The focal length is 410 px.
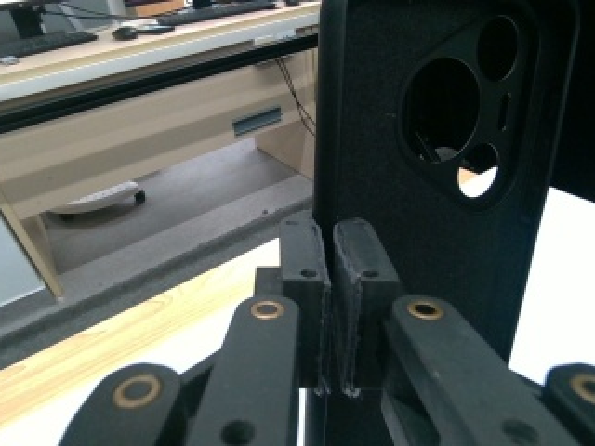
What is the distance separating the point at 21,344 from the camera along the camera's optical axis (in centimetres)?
123.5

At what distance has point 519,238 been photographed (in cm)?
15.7

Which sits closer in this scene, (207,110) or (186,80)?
(186,80)

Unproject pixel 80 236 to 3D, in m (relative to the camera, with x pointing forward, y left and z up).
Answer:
(1.693, 0.933, -0.060)

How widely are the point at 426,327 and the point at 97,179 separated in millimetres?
1437

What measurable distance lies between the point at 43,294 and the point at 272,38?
1.183 metres

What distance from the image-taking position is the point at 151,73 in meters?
0.962

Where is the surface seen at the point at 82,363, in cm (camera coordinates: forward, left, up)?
(41.5, 22.7, -14.8)

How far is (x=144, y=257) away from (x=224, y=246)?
315 mm

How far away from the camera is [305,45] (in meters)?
1.158

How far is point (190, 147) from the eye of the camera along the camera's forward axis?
57.47 inches

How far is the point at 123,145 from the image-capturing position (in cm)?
131.4

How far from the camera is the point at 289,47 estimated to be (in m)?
1.126

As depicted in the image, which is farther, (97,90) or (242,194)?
(242,194)

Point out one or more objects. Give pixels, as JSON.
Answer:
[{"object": "case", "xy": [436, 168]}]

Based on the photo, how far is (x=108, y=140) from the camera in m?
1.279

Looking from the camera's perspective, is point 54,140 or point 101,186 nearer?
point 54,140

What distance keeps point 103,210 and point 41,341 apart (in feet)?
2.471
